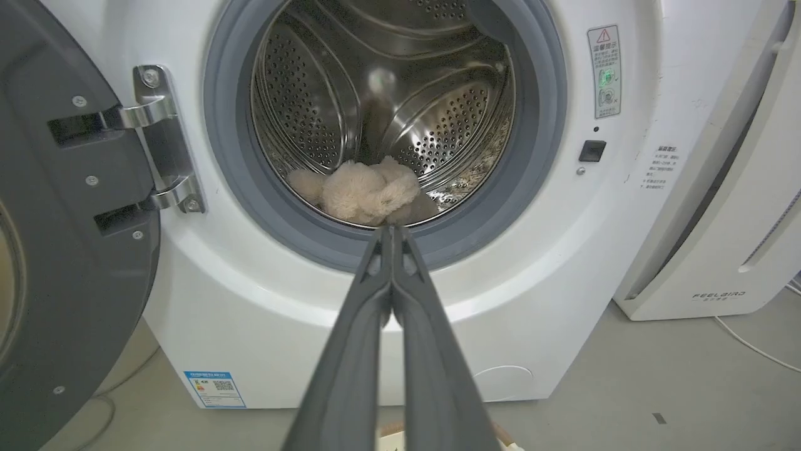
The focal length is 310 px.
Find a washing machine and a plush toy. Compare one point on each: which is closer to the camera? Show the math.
Washing machine: at (182, 98), depth ~ 26.6 cm
Plush toy: at (368, 195), depth ~ 43.6 cm
Compare the depths: 26.6 < 43.6
Answer: washing machine
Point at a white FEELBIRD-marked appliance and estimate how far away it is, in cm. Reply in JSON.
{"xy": [718, 255], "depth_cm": 59.6}
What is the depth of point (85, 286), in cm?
24.3
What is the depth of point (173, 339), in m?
0.400
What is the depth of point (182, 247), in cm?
32.6
